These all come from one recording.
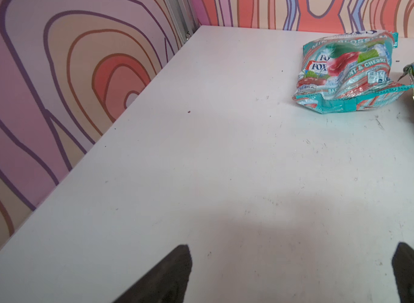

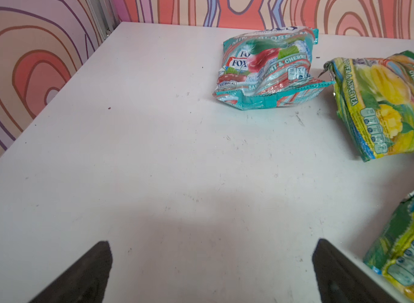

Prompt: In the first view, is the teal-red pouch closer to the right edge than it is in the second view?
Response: Yes

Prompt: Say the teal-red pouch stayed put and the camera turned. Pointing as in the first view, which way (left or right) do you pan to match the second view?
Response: Right

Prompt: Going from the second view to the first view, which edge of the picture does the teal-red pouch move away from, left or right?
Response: Left

